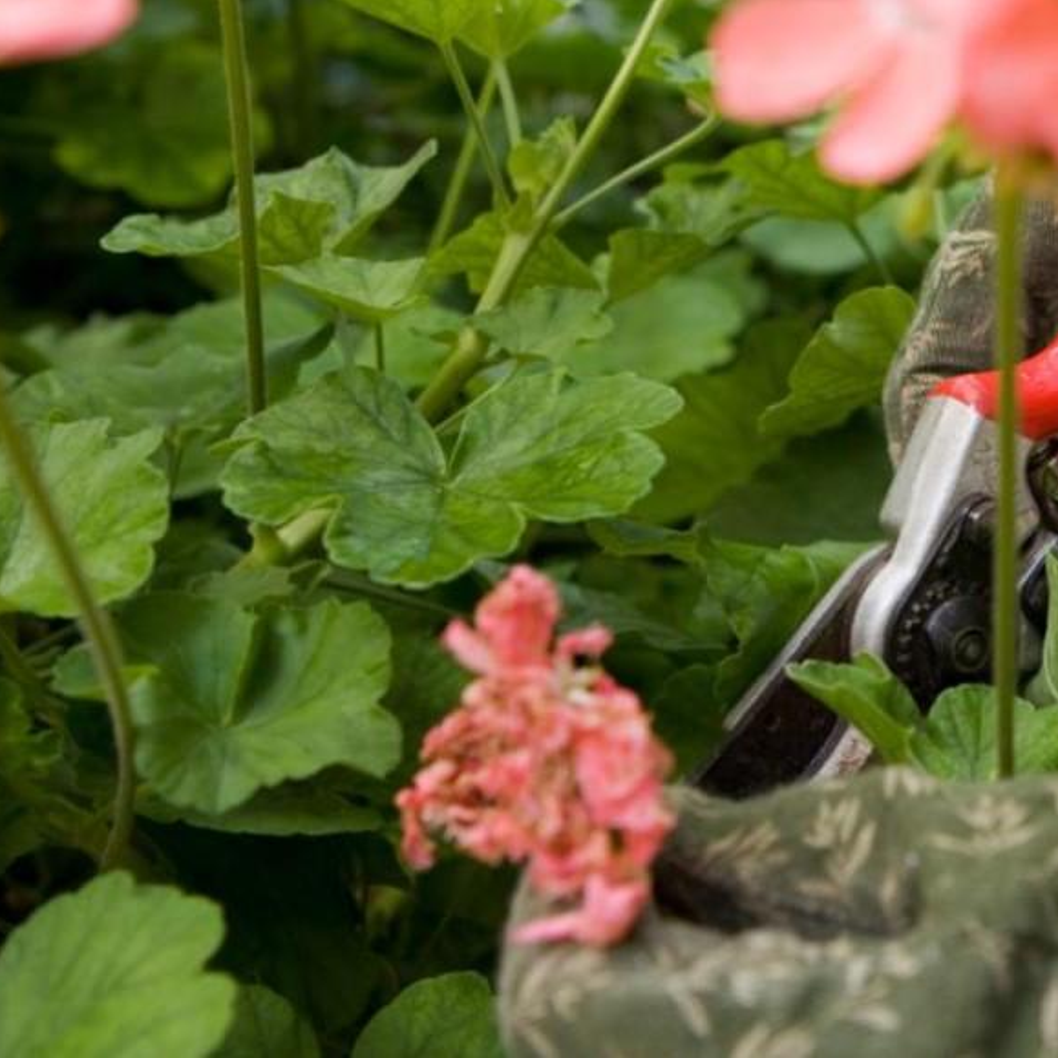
Query: hmm, the green leaf at (439, 483) or the faded pink bloom at (545, 770), which one is actually larger
Result: The green leaf, in real size.
Query: Is the faded pink bloom at (545, 770)'s width under 0.06 meters?
Result: yes
Query: How far does the green leaf at (439, 483) lie from the point of view of this shot?
Result: It's about 0.631 meters away.
